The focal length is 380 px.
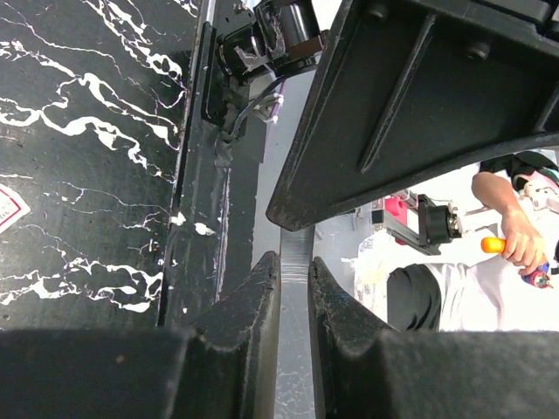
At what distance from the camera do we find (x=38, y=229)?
29.8 cm

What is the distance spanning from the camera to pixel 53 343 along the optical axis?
0.03m

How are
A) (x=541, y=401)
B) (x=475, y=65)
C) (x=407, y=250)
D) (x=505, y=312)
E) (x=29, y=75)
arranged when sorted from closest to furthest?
(x=541, y=401)
(x=475, y=65)
(x=29, y=75)
(x=407, y=250)
(x=505, y=312)

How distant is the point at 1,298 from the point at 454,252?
118.2cm

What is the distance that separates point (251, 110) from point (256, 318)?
1.469 ft

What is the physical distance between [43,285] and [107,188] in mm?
97

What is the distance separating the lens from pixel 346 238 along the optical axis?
706 mm

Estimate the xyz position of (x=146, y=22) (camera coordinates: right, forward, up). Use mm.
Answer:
(-140, 405, 198)

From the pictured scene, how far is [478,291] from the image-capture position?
113.7 cm

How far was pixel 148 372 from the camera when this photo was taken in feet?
0.10

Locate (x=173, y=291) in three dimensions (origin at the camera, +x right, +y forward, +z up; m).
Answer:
(-0.108, 0.391, -0.084)

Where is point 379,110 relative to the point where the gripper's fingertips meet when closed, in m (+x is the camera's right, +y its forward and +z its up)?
(0.025, -0.036, 0.049)

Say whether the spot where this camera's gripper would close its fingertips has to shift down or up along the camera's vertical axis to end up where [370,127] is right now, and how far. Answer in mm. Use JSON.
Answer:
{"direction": "up", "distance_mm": 44}

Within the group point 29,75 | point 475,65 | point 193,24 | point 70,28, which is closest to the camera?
point 475,65

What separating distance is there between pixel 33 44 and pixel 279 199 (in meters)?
0.30

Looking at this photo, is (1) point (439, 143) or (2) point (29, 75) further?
(2) point (29, 75)

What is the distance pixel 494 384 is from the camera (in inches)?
1.16

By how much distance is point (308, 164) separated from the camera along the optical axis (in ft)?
0.41

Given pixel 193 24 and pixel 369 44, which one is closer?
pixel 369 44

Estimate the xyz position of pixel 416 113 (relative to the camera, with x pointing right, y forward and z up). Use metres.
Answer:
(0.041, 0.110, 0.029)

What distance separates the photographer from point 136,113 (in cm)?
38.1

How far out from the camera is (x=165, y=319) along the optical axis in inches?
14.93

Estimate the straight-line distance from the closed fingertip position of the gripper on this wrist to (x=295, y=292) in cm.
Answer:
42.3

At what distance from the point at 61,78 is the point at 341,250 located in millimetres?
497

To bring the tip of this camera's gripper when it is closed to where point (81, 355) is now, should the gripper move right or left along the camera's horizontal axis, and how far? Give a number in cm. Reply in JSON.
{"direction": "left", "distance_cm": 2.2}

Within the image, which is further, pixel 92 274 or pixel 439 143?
pixel 92 274

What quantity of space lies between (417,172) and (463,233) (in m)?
1.04
